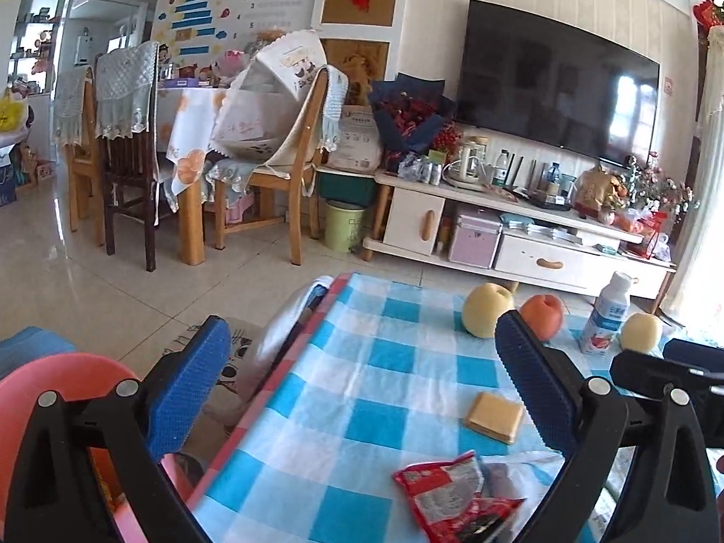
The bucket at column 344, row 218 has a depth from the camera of 1.689 m.
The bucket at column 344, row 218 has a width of 0.188 m.
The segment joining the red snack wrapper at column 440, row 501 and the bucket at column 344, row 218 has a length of 1.524 m.
